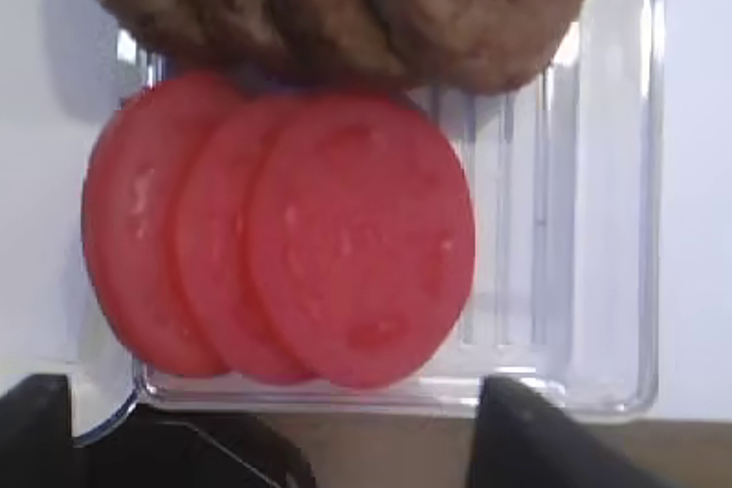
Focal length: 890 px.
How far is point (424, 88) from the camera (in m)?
0.271
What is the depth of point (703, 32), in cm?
27.7
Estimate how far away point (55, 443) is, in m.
0.111
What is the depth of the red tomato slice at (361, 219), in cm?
24.1
